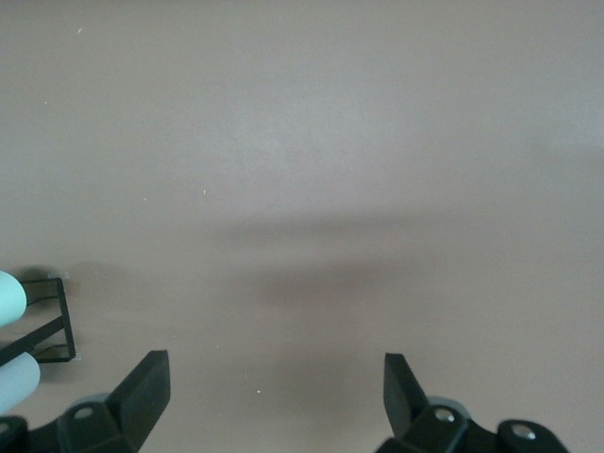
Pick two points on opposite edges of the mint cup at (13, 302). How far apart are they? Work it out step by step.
True size ≈ 5.8 cm
Edge pixels: (13, 276), (13, 322)
Size in the image = 322 − 276 = 46 px
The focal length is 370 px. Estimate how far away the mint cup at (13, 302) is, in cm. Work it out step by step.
Distance = focal length × true size ÷ size in the image = 370 × 5.8 ÷ 46 = 46.7 cm
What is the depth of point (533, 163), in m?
0.534
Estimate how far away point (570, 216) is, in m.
0.546
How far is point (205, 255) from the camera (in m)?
0.550
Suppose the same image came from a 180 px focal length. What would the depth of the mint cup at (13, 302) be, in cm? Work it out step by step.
Distance = focal length × true size ÷ size in the image = 180 × 5.8 ÷ 46 = 22.7 cm
